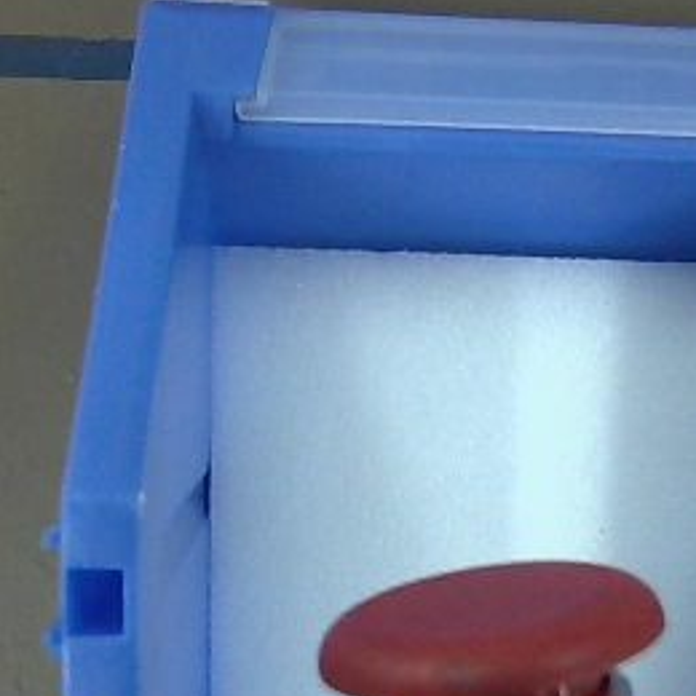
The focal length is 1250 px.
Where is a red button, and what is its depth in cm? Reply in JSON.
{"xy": [488, 651], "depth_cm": 14.2}
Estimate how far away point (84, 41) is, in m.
0.307
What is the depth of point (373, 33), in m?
0.264
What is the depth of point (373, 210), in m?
0.277
